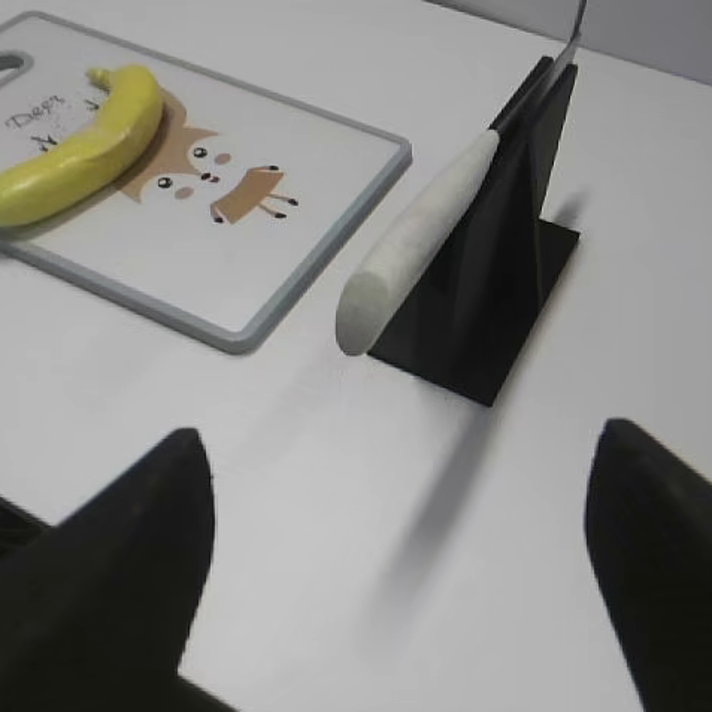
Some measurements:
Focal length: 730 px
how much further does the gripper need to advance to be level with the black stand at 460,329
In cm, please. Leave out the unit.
24.3
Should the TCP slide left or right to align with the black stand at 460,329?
right
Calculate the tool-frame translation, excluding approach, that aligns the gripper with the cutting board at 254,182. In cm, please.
left: 9.3; down: 3.9
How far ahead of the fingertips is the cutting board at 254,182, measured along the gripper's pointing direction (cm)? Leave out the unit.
38.9
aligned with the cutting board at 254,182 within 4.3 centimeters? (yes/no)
no
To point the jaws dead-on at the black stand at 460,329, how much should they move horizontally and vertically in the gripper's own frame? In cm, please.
right: 3.3; down: 8.2
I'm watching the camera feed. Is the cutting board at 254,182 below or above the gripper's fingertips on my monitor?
above
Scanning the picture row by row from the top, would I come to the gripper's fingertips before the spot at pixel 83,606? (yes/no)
yes
